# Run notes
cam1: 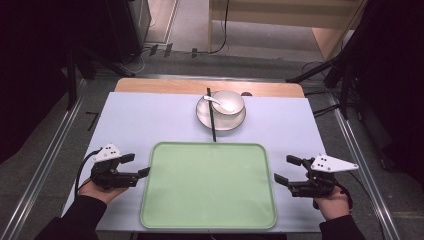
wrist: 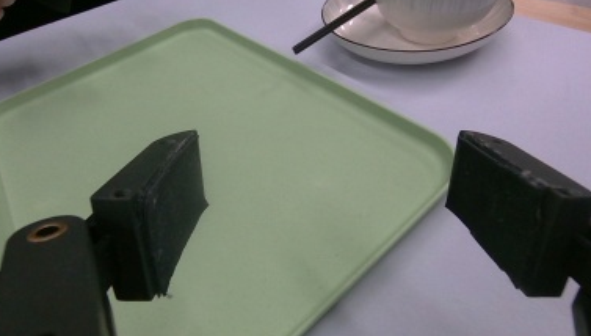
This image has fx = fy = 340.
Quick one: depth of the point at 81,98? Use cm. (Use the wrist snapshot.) 35.5 cm
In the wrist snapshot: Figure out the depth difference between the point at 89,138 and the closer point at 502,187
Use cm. 22.5 cm
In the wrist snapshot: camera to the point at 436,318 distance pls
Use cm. 16.6 cm
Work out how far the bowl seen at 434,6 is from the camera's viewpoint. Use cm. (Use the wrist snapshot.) 27.0 cm
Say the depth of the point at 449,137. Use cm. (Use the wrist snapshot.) 24.7 cm
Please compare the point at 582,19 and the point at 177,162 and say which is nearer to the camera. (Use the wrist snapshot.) the point at 177,162
